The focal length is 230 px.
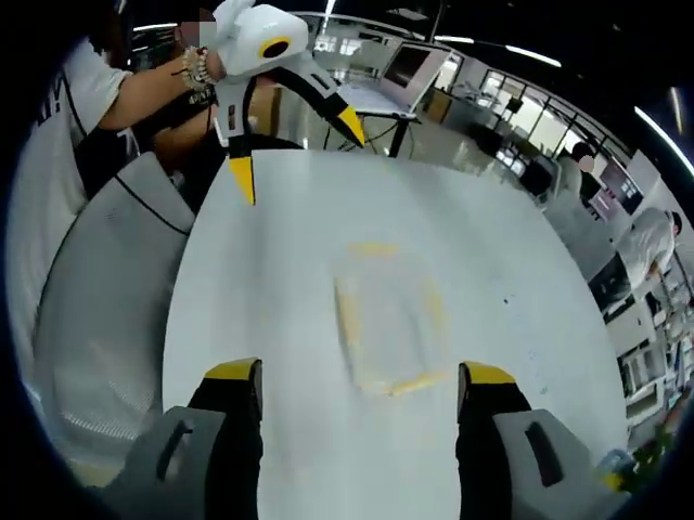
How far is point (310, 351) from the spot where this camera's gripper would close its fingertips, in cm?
16.7

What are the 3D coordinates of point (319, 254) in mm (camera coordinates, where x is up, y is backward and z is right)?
(16, -365, -59)

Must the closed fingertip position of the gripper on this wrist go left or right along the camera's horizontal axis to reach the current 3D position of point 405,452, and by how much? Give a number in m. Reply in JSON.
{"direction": "right", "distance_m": 0.049}

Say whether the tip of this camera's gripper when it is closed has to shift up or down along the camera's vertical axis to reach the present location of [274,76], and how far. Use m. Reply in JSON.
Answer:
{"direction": "up", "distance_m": 0.256}

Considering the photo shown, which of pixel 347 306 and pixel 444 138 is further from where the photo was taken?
pixel 444 138

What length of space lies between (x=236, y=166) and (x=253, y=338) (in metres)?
0.20

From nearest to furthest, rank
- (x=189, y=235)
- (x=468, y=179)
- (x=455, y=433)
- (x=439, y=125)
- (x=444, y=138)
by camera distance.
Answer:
1. (x=455, y=433)
2. (x=189, y=235)
3. (x=468, y=179)
4. (x=444, y=138)
5. (x=439, y=125)

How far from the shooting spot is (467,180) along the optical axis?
2.298ft

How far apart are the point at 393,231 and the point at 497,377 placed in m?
0.38

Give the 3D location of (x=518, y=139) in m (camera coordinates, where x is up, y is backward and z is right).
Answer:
(2.557, -3.295, 3.323)

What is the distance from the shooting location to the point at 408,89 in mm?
527

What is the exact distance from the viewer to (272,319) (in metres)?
0.28

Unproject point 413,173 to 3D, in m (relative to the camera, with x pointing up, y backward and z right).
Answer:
(0.260, -0.613, 0.166)

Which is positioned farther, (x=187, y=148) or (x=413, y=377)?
(x=187, y=148)

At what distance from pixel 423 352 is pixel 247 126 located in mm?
349

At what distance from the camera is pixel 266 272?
0.32 meters

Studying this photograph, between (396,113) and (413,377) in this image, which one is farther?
(396,113)

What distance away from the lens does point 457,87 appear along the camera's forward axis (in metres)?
3.63

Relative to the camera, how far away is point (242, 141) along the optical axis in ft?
0.56

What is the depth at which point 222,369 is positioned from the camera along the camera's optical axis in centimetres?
8.4

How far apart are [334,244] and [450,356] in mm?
259

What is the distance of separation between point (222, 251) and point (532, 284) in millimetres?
674

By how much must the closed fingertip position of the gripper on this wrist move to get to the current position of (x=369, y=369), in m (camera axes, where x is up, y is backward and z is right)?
(-0.079, -0.142, 0.005)

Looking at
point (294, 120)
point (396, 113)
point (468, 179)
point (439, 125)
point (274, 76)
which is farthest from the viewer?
point (439, 125)

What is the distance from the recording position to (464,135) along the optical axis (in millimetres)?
3916

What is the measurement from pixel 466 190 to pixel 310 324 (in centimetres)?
62.7

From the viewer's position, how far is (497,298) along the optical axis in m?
0.39
